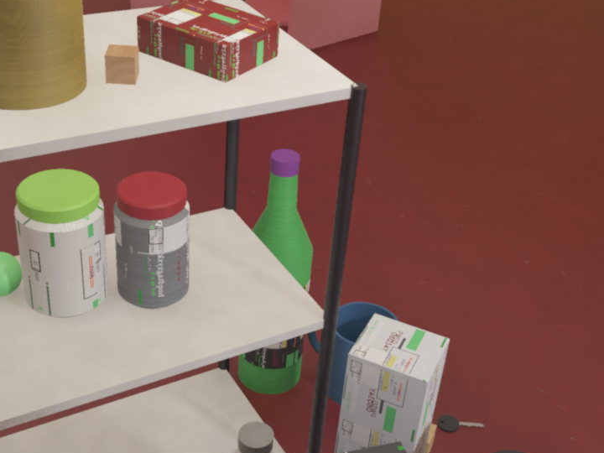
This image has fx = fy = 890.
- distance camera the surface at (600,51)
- 81.9 inches
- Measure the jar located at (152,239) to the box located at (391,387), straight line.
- 10.2 inches
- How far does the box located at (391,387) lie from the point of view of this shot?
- 32.4 inches
